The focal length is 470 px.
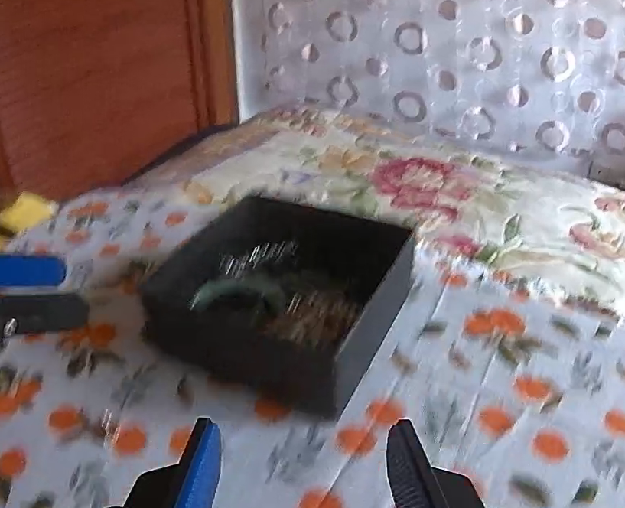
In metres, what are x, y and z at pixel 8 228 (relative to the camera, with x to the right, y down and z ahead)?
(-0.443, -0.051, 0.590)

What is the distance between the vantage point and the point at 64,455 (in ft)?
0.72

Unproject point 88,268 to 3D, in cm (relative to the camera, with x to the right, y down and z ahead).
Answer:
(-19.2, 0.9, 37.4)

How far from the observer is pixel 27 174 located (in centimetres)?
89.6

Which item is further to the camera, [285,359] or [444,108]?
[444,108]

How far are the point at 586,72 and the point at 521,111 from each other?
354 millimetres

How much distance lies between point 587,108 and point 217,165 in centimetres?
156.0

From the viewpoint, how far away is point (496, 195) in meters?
1.09

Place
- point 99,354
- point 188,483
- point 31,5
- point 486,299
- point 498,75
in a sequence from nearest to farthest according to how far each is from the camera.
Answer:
point 188,483 < point 99,354 < point 486,299 < point 31,5 < point 498,75

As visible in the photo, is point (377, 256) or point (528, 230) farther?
point (528, 230)

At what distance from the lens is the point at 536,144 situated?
6.182 feet

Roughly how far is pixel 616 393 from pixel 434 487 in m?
0.24

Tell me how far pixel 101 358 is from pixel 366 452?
0.18 metres

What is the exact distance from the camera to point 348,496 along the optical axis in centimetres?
20.2

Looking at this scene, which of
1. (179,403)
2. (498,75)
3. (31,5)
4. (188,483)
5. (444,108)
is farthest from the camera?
(444,108)

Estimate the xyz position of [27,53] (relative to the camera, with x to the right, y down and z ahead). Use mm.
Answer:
(-596, -450, 811)

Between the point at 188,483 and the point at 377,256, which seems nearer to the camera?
the point at 188,483

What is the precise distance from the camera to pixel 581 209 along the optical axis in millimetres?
1050

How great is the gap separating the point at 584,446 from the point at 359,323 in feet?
0.49

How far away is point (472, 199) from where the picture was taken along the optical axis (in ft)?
3.53

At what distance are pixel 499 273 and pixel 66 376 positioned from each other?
0.75 metres

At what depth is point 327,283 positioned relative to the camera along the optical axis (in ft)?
1.04

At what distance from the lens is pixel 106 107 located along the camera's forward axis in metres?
1.07
